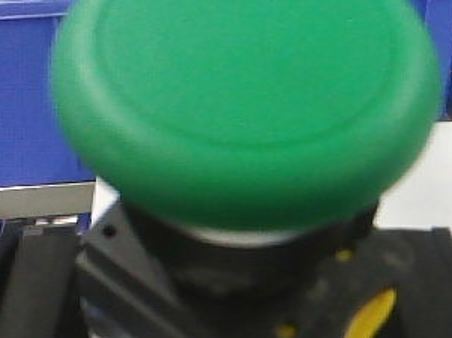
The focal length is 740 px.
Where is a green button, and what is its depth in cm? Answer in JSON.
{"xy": [248, 81], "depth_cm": 8.2}
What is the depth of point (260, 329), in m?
0.095
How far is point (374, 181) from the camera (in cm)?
7.7
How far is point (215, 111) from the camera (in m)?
0.079
